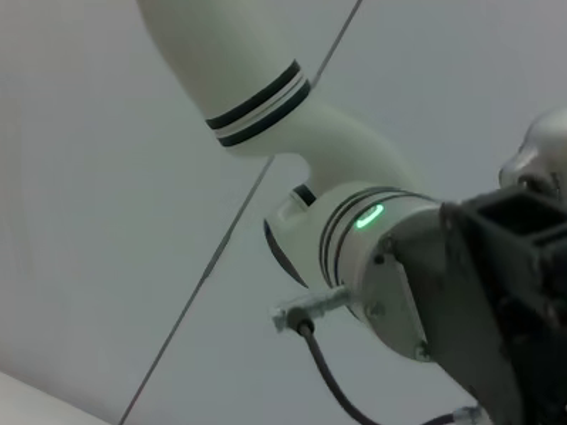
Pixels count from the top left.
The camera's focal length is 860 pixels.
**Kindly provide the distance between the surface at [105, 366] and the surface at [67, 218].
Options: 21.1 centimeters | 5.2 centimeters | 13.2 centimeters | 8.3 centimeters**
13.2 centimeters

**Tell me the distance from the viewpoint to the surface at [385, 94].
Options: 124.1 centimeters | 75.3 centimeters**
75.3 centimeters

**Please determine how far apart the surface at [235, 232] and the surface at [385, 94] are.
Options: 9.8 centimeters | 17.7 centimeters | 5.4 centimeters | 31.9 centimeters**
17.7 centimeters

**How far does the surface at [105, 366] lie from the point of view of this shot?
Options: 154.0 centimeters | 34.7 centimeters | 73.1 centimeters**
73.1 centimeters

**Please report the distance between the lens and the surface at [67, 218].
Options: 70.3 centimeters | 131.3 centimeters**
70.3 centimeters

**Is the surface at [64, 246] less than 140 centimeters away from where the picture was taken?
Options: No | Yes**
Yes

